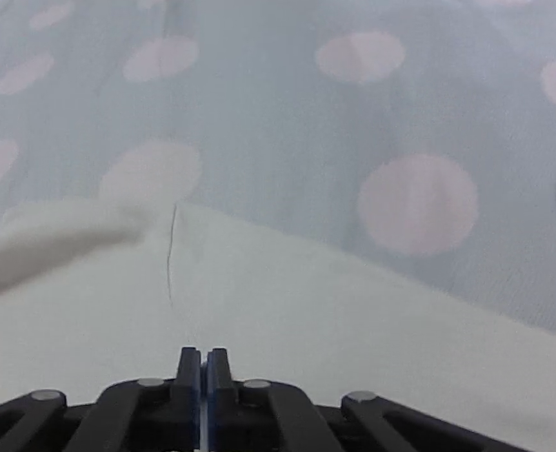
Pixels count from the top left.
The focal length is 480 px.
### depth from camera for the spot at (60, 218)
Its depth is about 10.9 in.

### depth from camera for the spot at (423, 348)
Its depth is about 8.7 in.

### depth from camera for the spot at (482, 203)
Its depth is about 10.5 in.

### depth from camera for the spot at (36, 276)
Its depth is about 11.3 in.

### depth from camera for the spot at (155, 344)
Its depth is about 9.7 in.

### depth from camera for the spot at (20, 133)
Its depth is about 15.4 in.

